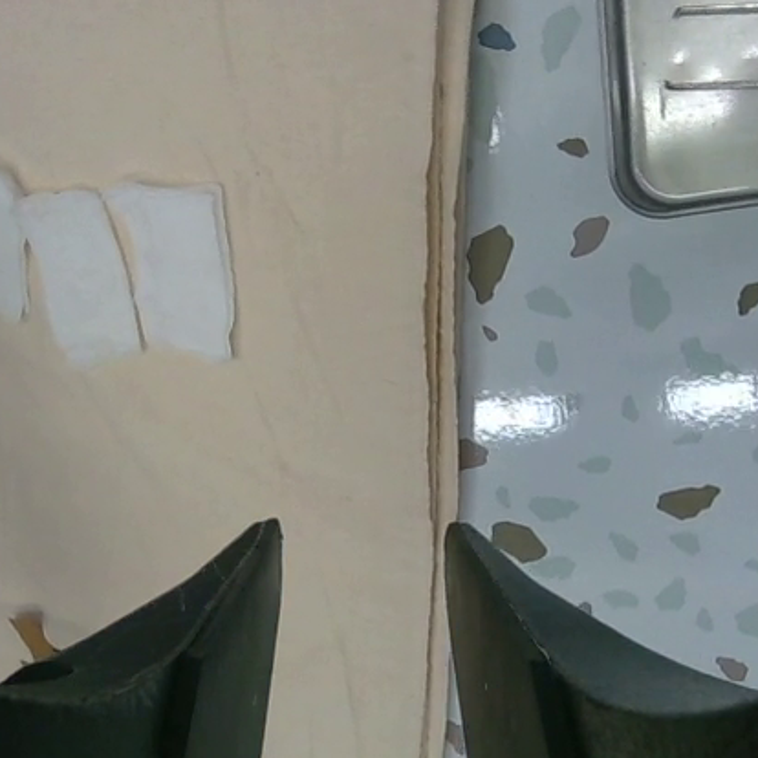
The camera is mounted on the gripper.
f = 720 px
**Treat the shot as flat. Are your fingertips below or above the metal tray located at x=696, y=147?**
Below.

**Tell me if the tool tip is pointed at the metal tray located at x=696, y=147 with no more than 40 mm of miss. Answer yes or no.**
No.

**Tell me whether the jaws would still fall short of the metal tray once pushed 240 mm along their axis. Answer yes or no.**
No.

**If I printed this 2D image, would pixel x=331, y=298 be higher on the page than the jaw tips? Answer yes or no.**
Yes.

